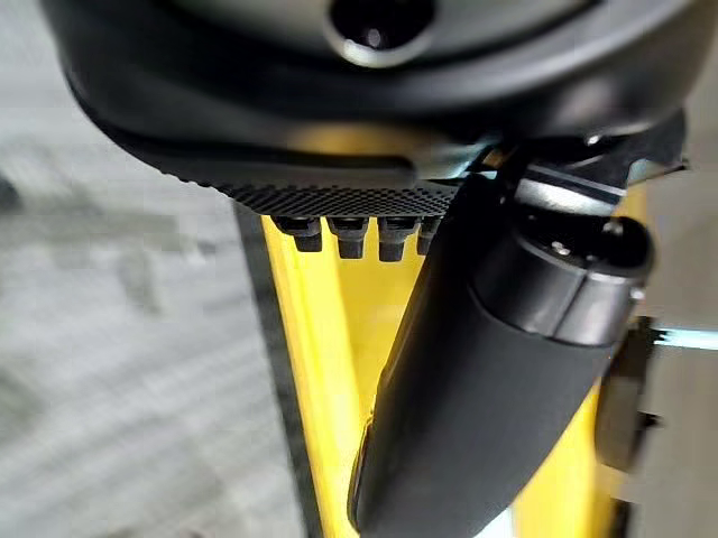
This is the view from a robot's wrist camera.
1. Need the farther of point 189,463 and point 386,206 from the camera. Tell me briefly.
Point 189,463 is further.
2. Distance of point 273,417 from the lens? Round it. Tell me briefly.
Looks like 30in.
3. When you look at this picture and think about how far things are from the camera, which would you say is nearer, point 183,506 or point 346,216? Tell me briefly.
Point 346,216 is closer.
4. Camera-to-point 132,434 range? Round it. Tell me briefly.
Looks like 23in.
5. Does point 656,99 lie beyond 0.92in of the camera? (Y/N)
Y
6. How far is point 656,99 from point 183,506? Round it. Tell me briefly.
I get 33in.
